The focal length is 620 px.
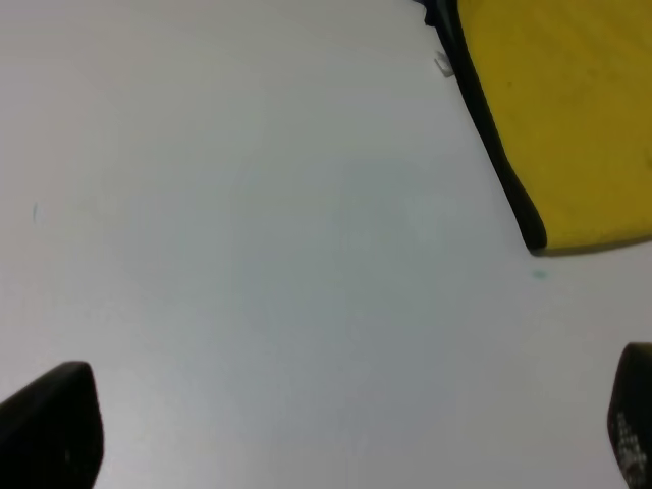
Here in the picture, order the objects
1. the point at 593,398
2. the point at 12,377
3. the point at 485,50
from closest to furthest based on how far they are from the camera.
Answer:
the point at 593,398 → the point at 12,377 → the point at 485,50

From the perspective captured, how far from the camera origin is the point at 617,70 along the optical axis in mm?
451

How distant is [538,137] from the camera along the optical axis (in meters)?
0.423

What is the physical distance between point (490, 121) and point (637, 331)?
0.169 metres

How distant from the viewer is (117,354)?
346 millimetres

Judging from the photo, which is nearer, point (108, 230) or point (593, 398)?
point (593, 398)

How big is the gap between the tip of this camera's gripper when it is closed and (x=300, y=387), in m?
0.222

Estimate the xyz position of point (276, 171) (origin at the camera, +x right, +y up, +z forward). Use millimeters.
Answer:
(-38, 53, 424)

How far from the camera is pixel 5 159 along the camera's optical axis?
0.421 m

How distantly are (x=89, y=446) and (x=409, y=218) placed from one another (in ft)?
1.077

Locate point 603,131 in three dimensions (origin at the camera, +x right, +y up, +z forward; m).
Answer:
(0.185, 0.079, 0.424)

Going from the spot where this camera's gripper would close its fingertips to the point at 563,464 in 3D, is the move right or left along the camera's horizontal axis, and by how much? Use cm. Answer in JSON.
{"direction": "right", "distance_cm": 3.9}

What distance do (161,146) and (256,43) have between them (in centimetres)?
12.7

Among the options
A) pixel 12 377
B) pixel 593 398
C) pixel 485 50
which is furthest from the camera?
pixel 485 50

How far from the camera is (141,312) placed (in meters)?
0.361

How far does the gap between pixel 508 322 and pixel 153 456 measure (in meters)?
0.290

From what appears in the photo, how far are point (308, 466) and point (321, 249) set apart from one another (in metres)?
0.134

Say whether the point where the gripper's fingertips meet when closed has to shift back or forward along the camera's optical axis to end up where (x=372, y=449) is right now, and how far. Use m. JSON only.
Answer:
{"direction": "forward", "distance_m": 0.198}

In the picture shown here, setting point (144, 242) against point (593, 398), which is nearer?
point (593, 398)

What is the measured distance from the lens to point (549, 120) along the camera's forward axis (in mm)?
430

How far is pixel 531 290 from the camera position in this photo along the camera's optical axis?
0.382 meters

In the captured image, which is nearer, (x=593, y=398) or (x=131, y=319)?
(x=593, y=398)

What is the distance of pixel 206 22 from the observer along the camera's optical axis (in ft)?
1.660

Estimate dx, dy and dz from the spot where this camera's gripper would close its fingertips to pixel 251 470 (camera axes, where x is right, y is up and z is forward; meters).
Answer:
(-0.044, -0.082, 0.190)

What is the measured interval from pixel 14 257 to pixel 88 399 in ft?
1.039

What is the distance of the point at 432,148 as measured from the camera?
44.4 centimetres

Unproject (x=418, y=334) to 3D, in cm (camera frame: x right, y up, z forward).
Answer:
(5.1, -5.1, 36.1)
